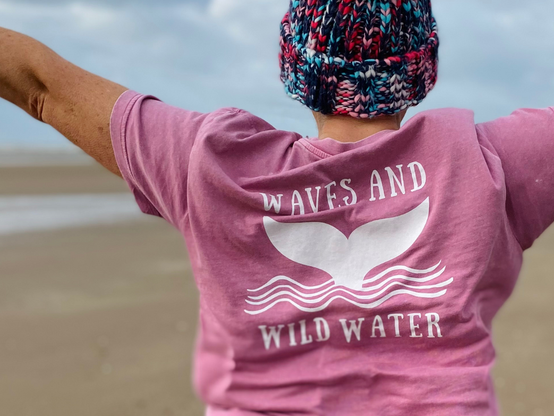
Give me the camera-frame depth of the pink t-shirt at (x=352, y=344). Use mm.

Close to 1537 millimeters.

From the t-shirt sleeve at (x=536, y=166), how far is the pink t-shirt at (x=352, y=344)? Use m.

I get 0.338 meters.

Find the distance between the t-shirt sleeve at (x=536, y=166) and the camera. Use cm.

The depth is 150.6 centimeters.

